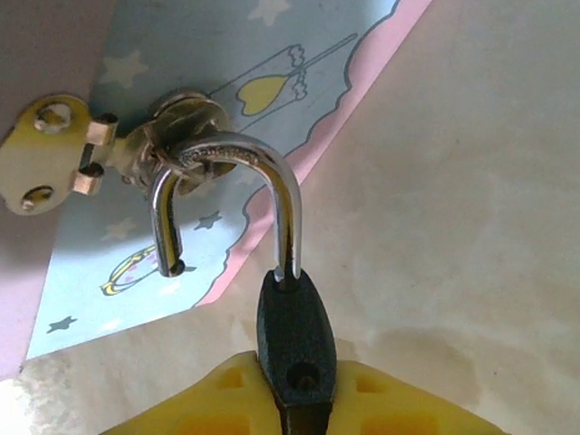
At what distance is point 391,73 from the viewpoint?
99 mm

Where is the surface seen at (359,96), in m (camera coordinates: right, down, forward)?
(0.015, -0.026, 0.104)

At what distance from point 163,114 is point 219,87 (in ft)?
0.034

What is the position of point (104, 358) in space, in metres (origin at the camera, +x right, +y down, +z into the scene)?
(-0.093, 0.071, 0.247)

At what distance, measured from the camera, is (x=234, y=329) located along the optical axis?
156 millimetres

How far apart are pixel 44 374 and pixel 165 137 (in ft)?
1.086

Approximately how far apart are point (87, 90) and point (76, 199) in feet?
0.082

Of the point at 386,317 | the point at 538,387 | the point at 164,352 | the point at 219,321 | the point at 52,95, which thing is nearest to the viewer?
the point at 52,95

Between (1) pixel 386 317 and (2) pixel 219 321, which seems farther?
(2) pixel 219 321

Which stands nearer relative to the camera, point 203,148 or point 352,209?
point 203,148

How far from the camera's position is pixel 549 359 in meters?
0.085

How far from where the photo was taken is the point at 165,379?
0.650 ft

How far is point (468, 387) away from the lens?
97mm

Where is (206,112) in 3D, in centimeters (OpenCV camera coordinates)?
(-1.4, -1.7, 7.9)

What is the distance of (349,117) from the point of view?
4.30 inches

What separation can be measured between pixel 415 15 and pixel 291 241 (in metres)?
0.048

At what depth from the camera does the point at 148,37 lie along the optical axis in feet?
0.209

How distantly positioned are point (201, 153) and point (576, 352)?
0.229 feet

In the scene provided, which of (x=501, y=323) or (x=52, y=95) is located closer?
(x=52, y=95)

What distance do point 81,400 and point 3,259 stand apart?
242mm

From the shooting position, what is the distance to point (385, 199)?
0.105m

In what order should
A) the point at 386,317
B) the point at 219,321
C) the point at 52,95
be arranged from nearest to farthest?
the point at 52,95 < the point at 386,317 < the point at 219,321

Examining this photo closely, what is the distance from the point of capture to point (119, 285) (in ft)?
0.382
